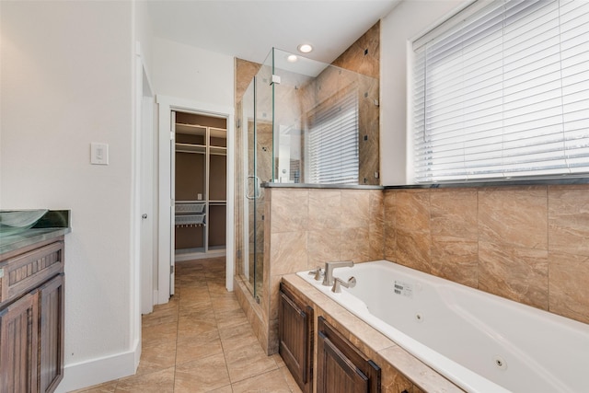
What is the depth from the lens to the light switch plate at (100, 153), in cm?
141.9
